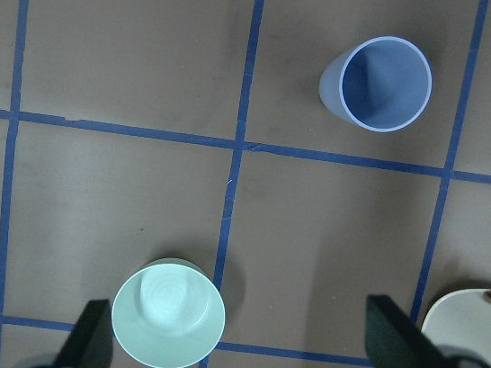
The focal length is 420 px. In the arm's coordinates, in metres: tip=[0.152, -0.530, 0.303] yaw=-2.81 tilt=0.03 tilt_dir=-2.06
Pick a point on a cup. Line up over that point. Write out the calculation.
Cup: at (376, 85)
Going straight down, the gripper lands at: (211, 188)
Offset right in the image ≈ 0.167 m
Offset up in the image ≈ 0.104 m
Image right, in the arm's axes = (cos(yaw), sin(yaw)) = (cos(-2.81), sin(-2.81)) = (-0.946, -0.326)
Image up, in the arm's axes = (-sin(yaw), cos(yaw)) = (0.326, -0.946)
Move = offset right × image right + offset up × image up = 0.167 × (-0.946, -0.326) + 0.104 × (0.326, -0.946) = (-0.124, -0.153) m
Goal = tip + move = (0.152, -0.530) + (-0.124, -0.153) = (0.028, -0.683) m
Distance to move = √((-0.124)² + (-0.153)²) = 0.197 m
Lined up to begin with (within 0.02 m)? 0.197 ≥ 0.02, so no
